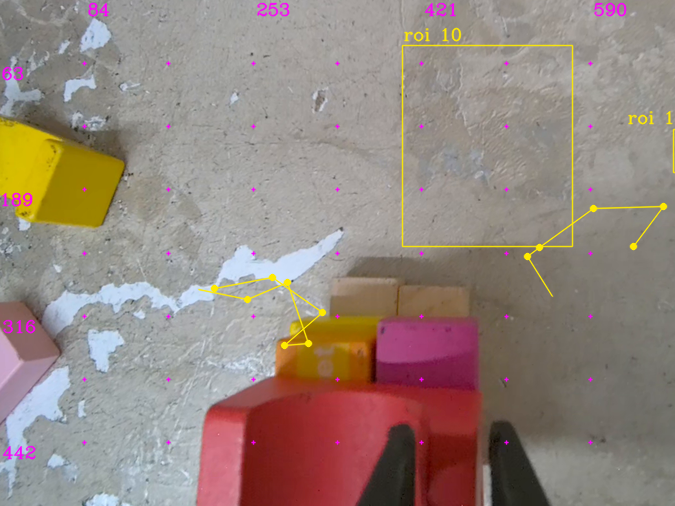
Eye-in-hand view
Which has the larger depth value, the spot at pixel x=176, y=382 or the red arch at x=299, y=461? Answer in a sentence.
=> My answer is the spot at pixel x=176, y=382.
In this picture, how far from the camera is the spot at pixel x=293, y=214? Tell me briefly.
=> Maybe 18.6 centimeters.
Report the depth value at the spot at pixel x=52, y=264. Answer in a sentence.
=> I'd say 22.3 centimeters.
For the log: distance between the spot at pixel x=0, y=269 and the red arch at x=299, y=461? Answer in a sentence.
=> I'd say 18.0 centimeters.
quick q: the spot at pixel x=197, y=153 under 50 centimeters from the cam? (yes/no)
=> yes
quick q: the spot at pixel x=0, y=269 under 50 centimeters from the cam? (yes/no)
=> yes
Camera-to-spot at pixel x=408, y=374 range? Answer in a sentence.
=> It's roughly 12.4 centimeters from the lens.
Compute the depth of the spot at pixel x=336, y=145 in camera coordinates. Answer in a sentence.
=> I'd say 18.1 centimeters.
